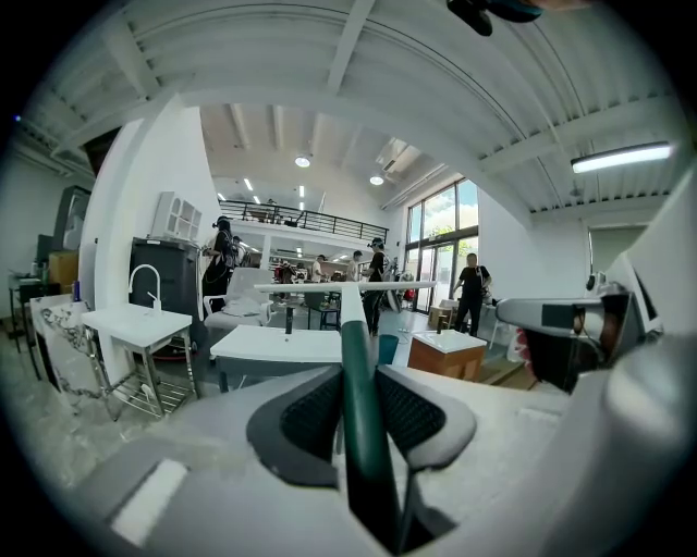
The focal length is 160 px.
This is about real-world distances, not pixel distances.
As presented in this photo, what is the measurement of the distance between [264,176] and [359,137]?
4.241 metres

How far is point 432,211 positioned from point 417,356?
5438mm

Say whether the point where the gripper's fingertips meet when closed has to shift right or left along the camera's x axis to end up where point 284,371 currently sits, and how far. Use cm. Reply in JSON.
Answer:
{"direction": "left", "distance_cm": 32.3}

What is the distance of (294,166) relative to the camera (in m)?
5.946

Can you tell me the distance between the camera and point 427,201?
538.9 centimetres

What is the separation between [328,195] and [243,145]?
4268 millimetres

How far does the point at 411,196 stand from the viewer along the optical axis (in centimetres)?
566.4

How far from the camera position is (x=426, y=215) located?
5.454 meters

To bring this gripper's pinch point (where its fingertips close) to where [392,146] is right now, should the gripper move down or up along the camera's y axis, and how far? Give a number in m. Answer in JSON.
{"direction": "up", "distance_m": 4.041}

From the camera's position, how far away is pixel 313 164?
6048mm

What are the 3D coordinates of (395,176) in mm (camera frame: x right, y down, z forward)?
(1637, -4075, 5555)

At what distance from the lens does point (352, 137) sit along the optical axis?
4.483 metres

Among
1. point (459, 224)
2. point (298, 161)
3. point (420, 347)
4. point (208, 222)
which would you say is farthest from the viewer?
point (298, 161)

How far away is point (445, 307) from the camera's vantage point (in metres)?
3.721

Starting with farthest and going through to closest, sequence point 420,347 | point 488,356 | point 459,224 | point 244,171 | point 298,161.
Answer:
point 244,171
point 298,161
point 459,224
point 488,356
point 420,347

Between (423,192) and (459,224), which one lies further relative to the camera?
(423,192)

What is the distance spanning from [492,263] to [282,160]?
8178 mm

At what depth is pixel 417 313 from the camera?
519.1cm

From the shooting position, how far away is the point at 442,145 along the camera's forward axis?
126.3cm

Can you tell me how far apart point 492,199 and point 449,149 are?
2.749m

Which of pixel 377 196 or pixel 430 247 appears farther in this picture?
pixel 377 196

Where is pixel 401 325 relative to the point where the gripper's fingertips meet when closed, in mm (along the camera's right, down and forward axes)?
(1037, 887, 3317)

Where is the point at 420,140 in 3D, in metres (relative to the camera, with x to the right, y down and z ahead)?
(0.664, -1.395, 1.244)

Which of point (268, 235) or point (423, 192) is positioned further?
point (268, 235)

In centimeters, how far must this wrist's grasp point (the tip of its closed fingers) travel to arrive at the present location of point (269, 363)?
73.8

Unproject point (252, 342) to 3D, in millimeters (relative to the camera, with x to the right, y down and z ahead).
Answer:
(-544, 321, 775)

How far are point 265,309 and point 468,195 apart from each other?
5416 mm
